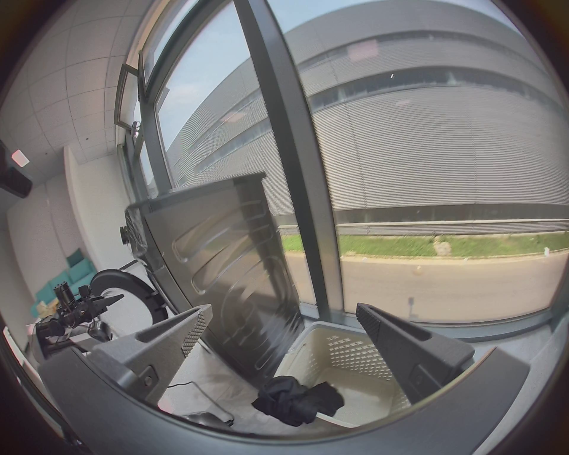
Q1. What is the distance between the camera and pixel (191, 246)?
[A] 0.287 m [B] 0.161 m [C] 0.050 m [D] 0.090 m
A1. [A]

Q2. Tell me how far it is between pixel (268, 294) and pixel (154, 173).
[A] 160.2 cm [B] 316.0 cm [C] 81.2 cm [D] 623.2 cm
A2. [A]

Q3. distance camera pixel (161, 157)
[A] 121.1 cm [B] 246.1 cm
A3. [A]

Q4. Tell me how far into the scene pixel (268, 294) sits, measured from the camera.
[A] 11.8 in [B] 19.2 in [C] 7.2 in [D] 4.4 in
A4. [B]

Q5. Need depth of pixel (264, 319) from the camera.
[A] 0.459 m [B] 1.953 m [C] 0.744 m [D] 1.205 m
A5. [A]

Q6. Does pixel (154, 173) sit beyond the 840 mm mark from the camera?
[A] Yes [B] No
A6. [A]

